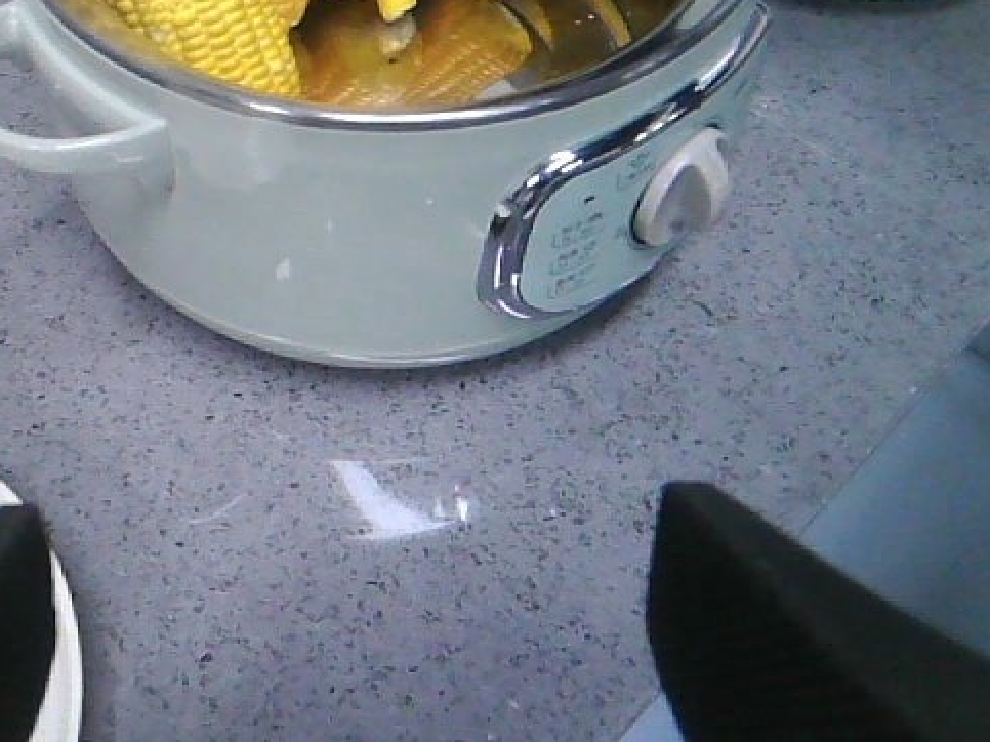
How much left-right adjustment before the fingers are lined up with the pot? Left: 4 millimeters.
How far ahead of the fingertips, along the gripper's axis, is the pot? 174 millimeters.
